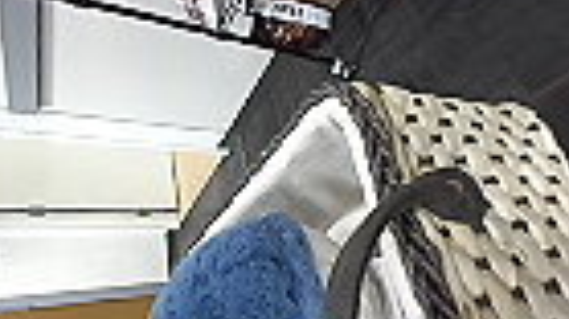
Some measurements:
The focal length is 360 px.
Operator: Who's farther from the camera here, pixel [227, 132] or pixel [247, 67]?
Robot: pixel [227, 132]
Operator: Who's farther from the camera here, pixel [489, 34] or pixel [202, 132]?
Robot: pixel [202, 132]
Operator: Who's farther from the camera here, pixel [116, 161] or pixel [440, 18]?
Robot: pixel [116, 161]
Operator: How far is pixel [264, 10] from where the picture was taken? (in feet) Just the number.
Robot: 3.9
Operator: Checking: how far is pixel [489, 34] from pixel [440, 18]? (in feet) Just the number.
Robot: 0.6
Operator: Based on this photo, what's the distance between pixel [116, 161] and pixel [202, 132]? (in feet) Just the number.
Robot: 4.4
